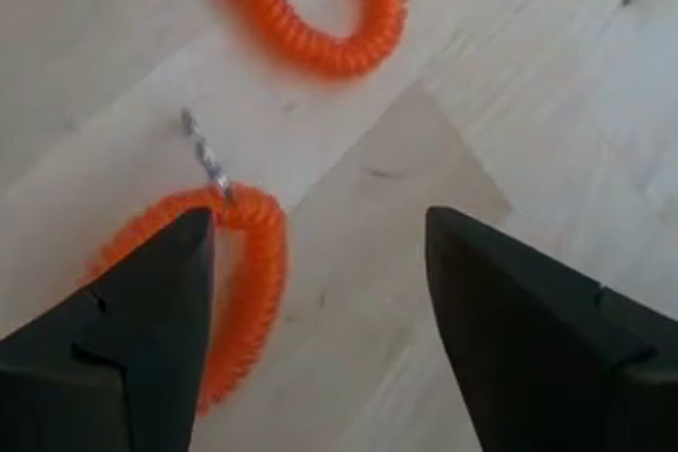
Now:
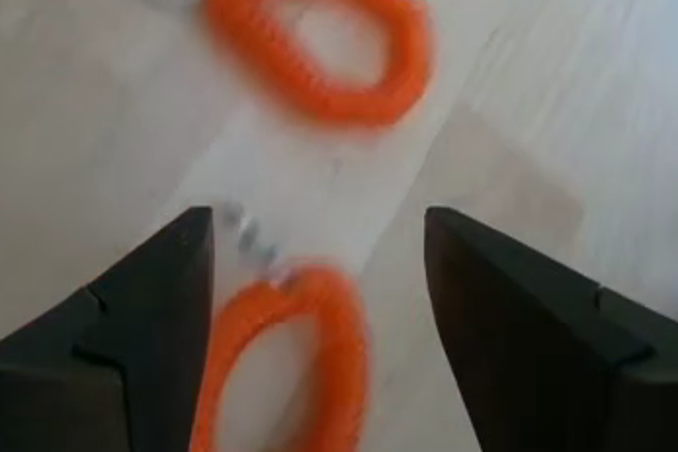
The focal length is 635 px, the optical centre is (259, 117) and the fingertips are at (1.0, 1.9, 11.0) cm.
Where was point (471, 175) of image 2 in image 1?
[415, 148]
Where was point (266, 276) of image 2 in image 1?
[210, 187]
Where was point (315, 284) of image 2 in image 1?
[251, 207]
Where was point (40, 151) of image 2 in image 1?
[9, 23]
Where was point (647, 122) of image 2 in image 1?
[587, 148]
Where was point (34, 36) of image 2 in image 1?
out of view
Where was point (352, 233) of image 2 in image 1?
[294, 170]
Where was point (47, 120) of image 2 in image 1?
out of view
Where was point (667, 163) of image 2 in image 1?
[598, 188]
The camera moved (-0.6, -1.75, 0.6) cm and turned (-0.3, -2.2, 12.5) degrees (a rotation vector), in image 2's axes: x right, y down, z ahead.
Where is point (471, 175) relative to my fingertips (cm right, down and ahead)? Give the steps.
Same point in image 1: (415, 148)
Lens distortion: small
With the camera's turn undone = (415, 148) rotated by (0.3, 2.2, -12.5) degrees = (444, 107)
Parallax in y = 107 - 175 = -68 px
Pixels from centre = 107 - 117 = -10 px
Depth = (focal length * move down - pixels from centre * move ahead) / parallax = (635 * (-1.75) - (-10) * 0.6) / (-68) = (-1111.25 - (-6)) / (-68) = -1105.25 / (-68) = 16.3 cm
Right of the camera = (x - centre x) * depth / focal length = (471 - 259) * 16.3 / 635 = 5.4 cm
Down from the camera = (y - centre y) * depth / focal length = (175 - 117) * 16.3 / 635 = 1.5 cm
From the fingertips = (right, down, depth) - fingertips = (5.4, 1.5, 16.3) - (1.0, 1.9, 11.0) = (4.4, -0.4, 5.3) cm
Would the fingertips close on that exact spot? no
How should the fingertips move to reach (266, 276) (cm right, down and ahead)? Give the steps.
Same point in image 1: (210, 187)
Lens distortion: small
With the camera's turn undone = (210, 187) rotated by (0.3, 2.2, -12.5) degrees = (250, 190)
Parallax in y = 190 - 276 = -86 px
Pixels from centre = 190 - 117 = 73 px
Depth = (focal length * move down - pixels from centre * move ahead) / parallax = (635 * (-1.75) - 73 * 0.6) / (-86) = (-1111.25 - 43.8) / (-86) = -1155.05 / (-86) = 13.4 cm
Right of the camera = (x - centre x) * depth / focal length = (266 - 259) * 13.4 / 635 = 0.1 cm
Down from the camera = (y - centre y) * depth / focal length = (276 - 117) * 13.4 / 635 = 3.4 cm
From the fingertips = (right, down, depth) - fingertips = (0.1, 3.4, 13.4) - (1.0, 1.9, 11.0) = (-0.9, 1.5, 2.4) cm
Would the fingertips close on that exact spot? no
